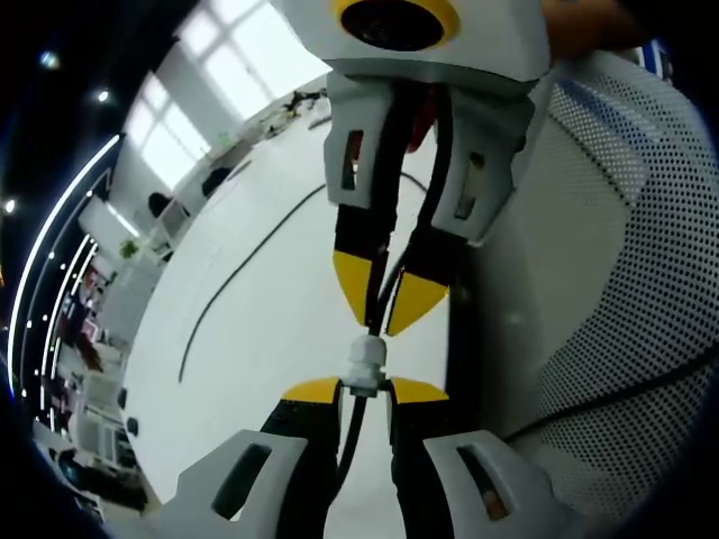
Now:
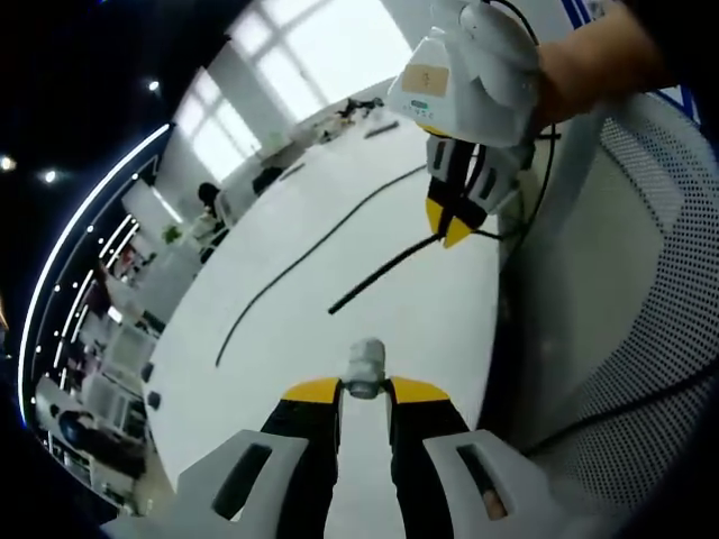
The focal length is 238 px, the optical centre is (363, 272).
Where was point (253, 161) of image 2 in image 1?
[203, 163]
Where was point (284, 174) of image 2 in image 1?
[232, 173]
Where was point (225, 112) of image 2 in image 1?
[173, 116]
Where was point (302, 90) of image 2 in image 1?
[249, 86]
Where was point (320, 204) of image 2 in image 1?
[266, 200]
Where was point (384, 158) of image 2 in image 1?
hidden
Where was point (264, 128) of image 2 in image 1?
[212, 129]
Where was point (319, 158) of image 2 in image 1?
[265, 154]
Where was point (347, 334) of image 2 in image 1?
[300, 331]
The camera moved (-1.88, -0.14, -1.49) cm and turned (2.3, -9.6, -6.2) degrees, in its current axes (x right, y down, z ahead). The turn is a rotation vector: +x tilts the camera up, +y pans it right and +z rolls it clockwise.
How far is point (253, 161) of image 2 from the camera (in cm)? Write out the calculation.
Match in image 1: (203, 163)
Lens distortion: too large to triangulate
Depth by eye ≈ 275.0 cm
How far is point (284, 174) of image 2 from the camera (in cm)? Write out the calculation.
Match in image 1: (232, 173)
Lens distortion: too large to triangulate
Depth by eye ≈ 128.2 cm
